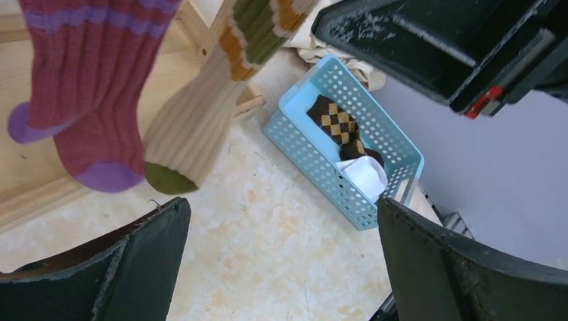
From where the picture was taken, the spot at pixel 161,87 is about 51 centimetres away.
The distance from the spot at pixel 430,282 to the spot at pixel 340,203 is 50 centimetres.
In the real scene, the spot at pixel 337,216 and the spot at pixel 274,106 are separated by 24 centimetres, point to point.
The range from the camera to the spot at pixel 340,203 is 59 centimetres.
